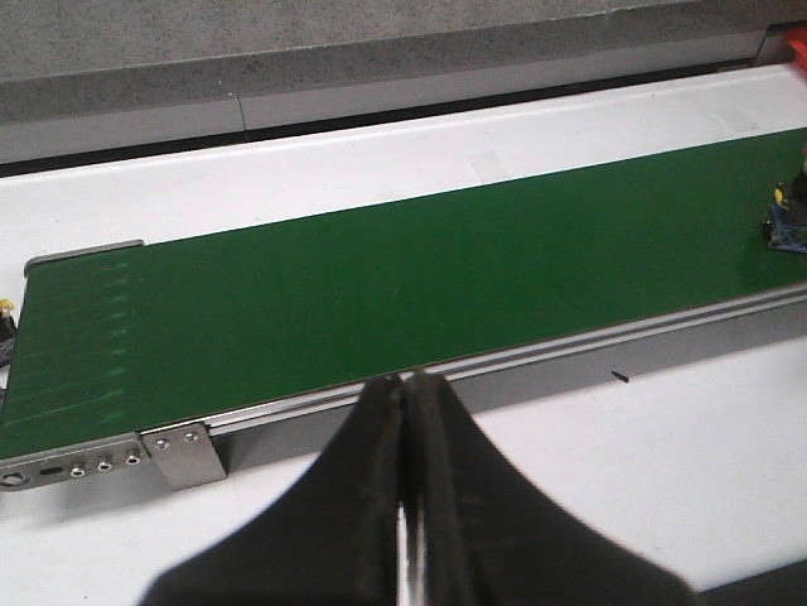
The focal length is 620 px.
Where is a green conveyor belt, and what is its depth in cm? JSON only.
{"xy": [144, 337], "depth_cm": 38.4}
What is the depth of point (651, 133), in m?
0.636
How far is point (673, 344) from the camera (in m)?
0.460
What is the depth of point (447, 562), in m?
0.068
